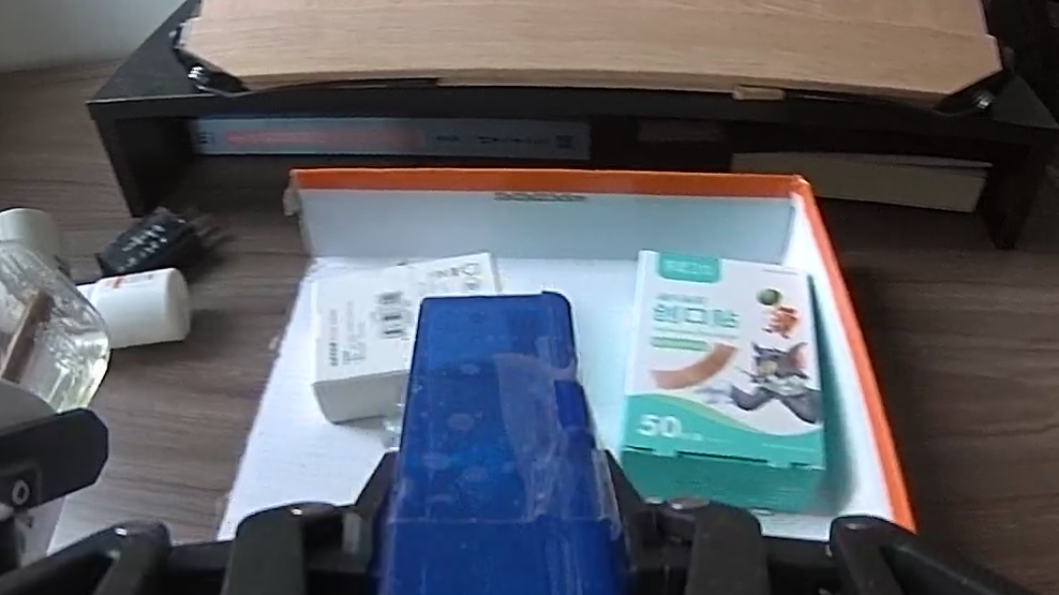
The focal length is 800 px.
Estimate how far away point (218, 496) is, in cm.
28.3
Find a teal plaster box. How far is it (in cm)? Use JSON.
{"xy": [724, 376], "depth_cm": 27.0}
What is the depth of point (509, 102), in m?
0.34
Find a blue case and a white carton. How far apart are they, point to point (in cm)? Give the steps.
Blue case: pixel (493, 462), depth: about 11.0 cm
White carton: pixel (370, 355), depth: about 29.5 cm
Difference across the image: about 4.6 cm
Depth difference = 29.5 - 11.0 = 18.5 cm
Distance = sqrt(difference across the image^2 + depth difference^2) = sqrt(4.6^2 + 18.5^2) = 19.1 cm
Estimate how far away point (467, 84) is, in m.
0.34
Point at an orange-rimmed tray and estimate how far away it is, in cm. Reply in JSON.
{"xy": [598, 222], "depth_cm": 35.1}
